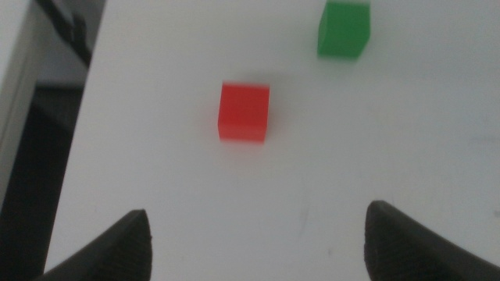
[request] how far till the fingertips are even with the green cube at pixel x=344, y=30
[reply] 301 mm.
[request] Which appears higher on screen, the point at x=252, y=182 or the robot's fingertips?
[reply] In the frame, the point at x=252, y=182 appears higher than the robot's fingertips.
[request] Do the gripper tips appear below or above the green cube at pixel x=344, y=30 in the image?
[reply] The gripper tips appear below the green cube at pixel x=344, y=30 in the image.
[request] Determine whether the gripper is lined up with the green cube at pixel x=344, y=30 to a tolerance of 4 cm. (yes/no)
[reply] no
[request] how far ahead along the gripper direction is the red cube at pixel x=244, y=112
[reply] Around 236 mm forward.
